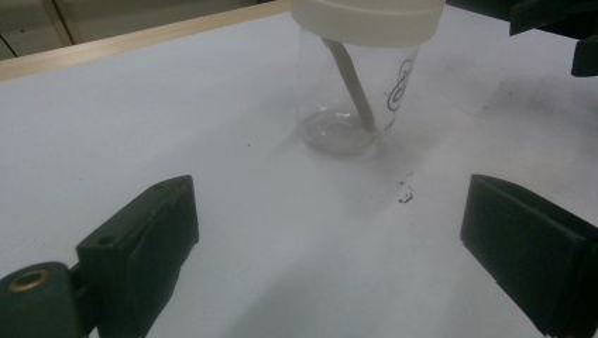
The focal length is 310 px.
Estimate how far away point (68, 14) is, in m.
1.123
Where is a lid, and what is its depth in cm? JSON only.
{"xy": [364, 23], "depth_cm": 14.1}
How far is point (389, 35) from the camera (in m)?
0.145
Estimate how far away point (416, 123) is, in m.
0.259
